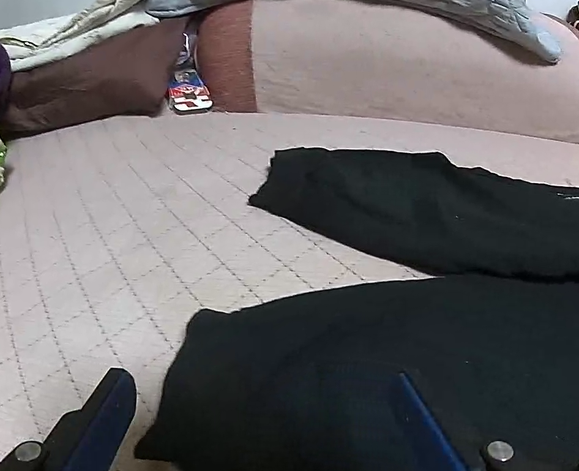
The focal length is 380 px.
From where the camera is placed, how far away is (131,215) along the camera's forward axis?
0.33m

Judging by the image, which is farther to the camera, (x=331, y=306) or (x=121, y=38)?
(x=121, y=38)

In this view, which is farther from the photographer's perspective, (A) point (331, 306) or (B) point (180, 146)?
(B) point (180, 146)

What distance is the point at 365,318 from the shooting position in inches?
8.93

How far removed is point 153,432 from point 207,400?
3.4 cm

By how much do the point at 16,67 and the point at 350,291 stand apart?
0.59 m

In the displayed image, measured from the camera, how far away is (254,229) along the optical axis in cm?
31.3

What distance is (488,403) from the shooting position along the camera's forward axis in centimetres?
18.0

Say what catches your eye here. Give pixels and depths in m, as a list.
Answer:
- pink bolster (389,60): 0.513 m

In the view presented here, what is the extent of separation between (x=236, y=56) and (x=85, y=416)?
0.56 metres

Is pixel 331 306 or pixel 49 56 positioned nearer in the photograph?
pixel 331 306

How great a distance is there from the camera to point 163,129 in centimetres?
48.9

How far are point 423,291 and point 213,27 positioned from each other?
51.5 centimetres

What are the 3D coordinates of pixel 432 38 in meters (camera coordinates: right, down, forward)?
(0.223, -0.307, 0.496)

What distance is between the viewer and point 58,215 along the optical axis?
33.4 cm

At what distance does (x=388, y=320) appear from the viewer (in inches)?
8.92

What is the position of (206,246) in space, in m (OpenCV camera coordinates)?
(-0.066, 0.008, 0.296)

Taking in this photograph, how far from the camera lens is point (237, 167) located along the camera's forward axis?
39.8 centimetres
